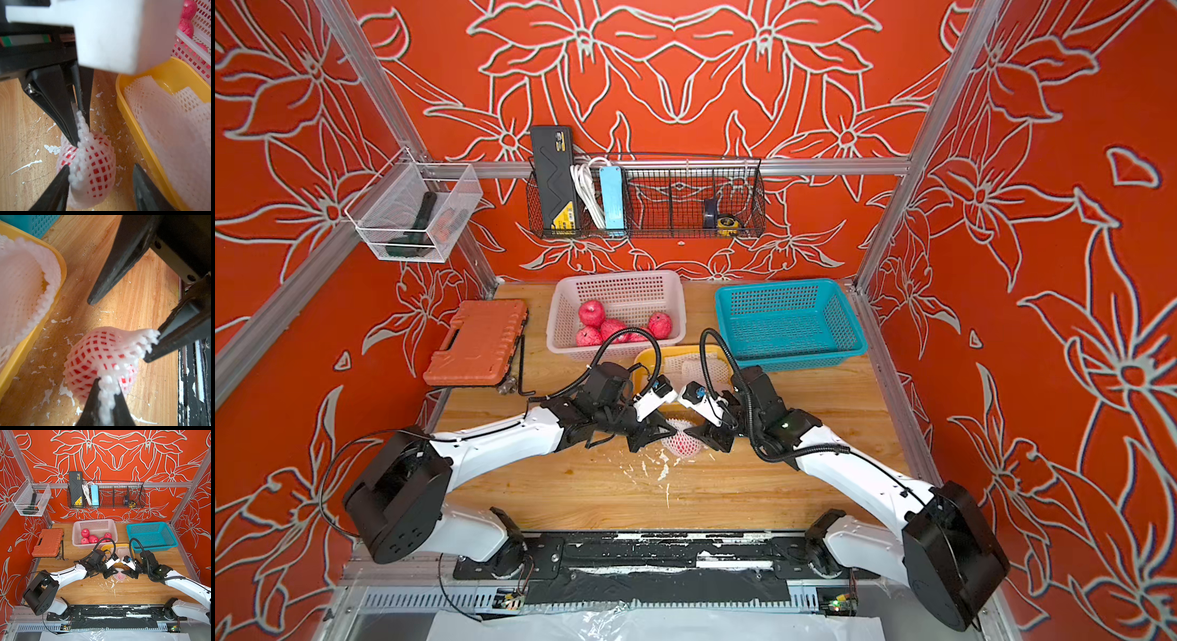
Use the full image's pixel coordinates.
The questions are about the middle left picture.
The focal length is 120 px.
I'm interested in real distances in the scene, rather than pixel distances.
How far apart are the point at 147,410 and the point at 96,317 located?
6.51 inches

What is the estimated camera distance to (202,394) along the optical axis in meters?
0.235

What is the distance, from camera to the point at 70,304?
221mm

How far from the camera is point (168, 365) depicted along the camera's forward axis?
9.24 inches

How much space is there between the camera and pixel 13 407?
0.480 ft

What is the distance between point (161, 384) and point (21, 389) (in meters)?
0.218

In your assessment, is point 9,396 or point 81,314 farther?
point 81,314

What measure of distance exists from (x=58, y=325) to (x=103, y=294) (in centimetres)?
13.2

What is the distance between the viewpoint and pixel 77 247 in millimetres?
286

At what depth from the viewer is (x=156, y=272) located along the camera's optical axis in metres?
0.345

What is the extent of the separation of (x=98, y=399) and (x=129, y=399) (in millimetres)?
146

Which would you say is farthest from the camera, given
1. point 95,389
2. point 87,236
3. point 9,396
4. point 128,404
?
point 87,236

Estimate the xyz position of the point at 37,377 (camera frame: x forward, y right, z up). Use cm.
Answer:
(16.4, -9.2, -7.3)

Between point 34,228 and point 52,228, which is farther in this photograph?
point 52,228

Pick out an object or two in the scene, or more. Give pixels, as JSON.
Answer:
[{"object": "white foam mesh net", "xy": [136, 341]}]

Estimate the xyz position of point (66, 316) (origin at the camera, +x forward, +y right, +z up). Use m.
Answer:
(0.210, -0.068, 0.007)

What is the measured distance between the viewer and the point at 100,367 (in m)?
0.085

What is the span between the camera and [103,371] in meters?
0.083
